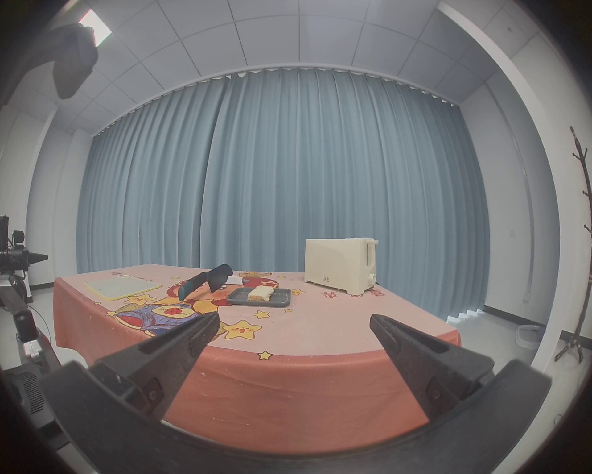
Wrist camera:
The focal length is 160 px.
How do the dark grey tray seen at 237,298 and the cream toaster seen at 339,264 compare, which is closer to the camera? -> The dark grey tray.
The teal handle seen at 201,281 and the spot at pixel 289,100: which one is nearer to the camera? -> The teal handle seen at 201,281.
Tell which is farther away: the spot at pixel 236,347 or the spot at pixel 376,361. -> The spot at pixel 236,347.
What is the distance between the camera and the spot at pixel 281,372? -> ~166 millimeters.
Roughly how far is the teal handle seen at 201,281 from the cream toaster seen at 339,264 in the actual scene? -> ~385 millimeters.
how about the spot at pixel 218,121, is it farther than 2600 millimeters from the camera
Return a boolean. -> False
